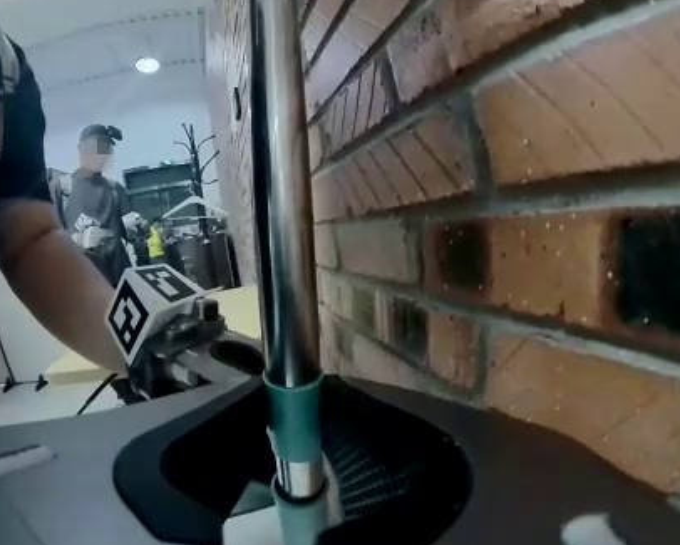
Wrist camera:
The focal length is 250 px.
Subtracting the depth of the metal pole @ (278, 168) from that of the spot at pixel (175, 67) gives 3.10 metres.
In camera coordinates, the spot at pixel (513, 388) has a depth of 0.12 metres.
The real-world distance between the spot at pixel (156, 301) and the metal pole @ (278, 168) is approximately 0.17 metres.
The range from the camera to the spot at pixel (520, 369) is 0.12 metres.
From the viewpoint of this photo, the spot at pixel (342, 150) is 0.23 metres away.
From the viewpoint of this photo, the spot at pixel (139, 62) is 2.79 metres away.
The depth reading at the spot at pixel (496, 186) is 0.11 metres.
